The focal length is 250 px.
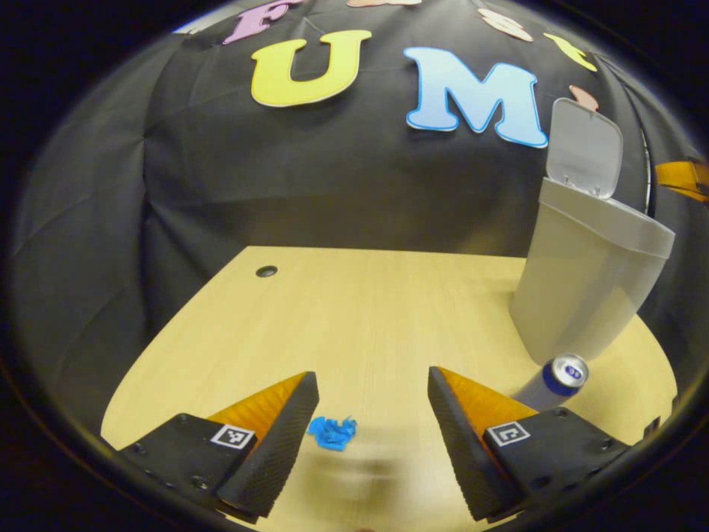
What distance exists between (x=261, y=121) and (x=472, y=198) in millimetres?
639

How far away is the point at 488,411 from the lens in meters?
0.079

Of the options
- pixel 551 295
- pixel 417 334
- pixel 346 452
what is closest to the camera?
pixel 346 452

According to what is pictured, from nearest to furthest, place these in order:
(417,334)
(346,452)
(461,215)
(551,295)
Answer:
1. (346,452)
2. (551,295)
3. (417,334)
4. (461,215)

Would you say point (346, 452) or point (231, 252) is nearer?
point (346, 452)

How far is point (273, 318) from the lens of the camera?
40.9 centimetres

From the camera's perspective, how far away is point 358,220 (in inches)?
24.99

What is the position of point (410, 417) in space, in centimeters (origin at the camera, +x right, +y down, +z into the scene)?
(6.4, 20.9, 23.2)

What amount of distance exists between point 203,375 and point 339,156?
620 millimetres

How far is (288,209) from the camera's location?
0.644 meters

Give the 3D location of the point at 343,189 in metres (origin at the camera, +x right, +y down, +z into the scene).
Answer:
(-0.030, -0.228, 0.605)

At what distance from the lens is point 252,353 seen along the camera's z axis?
1.093 ft

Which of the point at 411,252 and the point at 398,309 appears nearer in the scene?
the point at 398,309

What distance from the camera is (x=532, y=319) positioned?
0.308 meters

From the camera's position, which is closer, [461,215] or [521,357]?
[521,357]

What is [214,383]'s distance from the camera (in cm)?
26.8

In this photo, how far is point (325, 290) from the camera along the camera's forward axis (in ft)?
1.605

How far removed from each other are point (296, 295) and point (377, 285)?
0.170 m

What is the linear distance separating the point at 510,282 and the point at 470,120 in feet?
1.545

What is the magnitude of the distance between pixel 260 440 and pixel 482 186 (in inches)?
25.64

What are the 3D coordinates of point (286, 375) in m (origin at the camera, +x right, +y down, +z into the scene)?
(-0.098, 0.174, 0.298)

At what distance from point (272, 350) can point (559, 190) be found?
0.519 metres

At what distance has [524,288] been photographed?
350 millimetres
